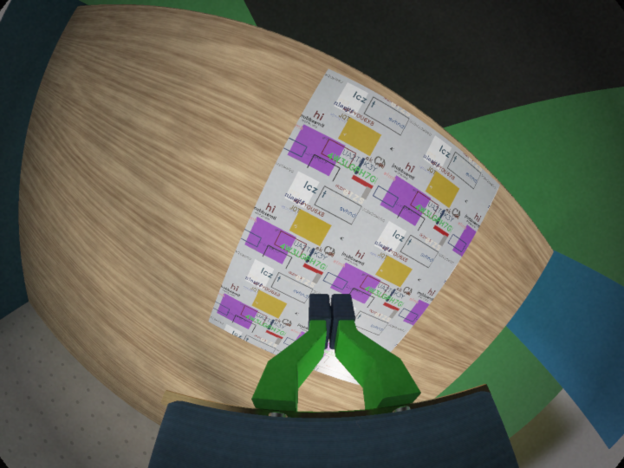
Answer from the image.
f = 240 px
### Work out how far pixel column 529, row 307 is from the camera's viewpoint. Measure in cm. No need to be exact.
92cm.

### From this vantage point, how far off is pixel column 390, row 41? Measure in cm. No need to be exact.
51cm.

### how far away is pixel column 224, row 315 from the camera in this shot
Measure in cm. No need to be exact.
25cm.

